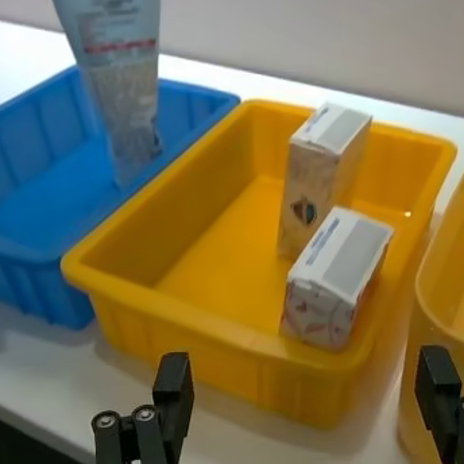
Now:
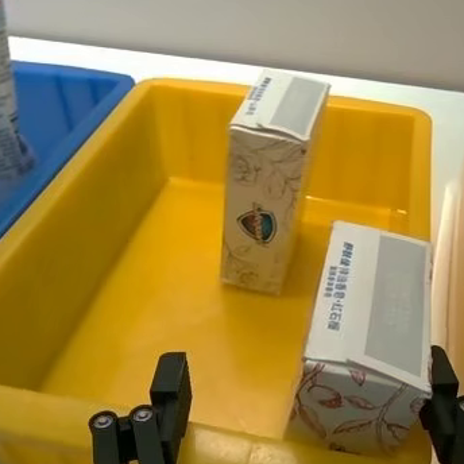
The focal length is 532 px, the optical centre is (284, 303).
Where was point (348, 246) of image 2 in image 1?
[336, 221]
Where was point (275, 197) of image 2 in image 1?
[317, 192]
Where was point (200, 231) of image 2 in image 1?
[270, 215]
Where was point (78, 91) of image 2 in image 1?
[201, 103]
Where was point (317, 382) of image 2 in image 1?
[293, 293]
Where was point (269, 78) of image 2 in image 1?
[327, 109]
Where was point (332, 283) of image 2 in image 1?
[317, 241]
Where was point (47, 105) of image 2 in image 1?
[178, 111]
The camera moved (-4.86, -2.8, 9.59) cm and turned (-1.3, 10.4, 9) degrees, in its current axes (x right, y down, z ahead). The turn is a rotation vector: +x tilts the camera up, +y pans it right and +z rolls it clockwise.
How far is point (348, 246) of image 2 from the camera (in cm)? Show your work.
Match in image 1: (336, 221)
Lens distortion: small
Without the rotation = (336, 221) rotated by (1.3, -10.4, -9) degrees = (225, 209)
Shift in x = 225 - 348 = -123 px
Pixels from centre = 225 - 284 = -59 px
Depth = (focal length * move right - pixels from centre * move ahead) / shift = (532 * (-4.86) - (-59) * 9.59) / (-123) = (-2585.52 - (-565.81)) / (-123) = -2019.71 / (-123) = 16.4 cm
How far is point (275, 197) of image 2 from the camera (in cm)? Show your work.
Match in image 1: (317, 192)
Lens distortion: small
Without the rotation = (317, 192) rotated by (1.3, -10.4, -9) degrees = (201, 182)
Shift in x = 201 - 275 = -74 px
Pixels from centre = 201 - 284 = -83 px
Depth = (focal length * move right - pixels from centre * move ahead) / shift = (532 * (-4.86) - (-83) * 9.59) / (-74) = (-2585.52 - (-795.97)) / (-74) = -1789.55 / (-74) = 24.2 cm
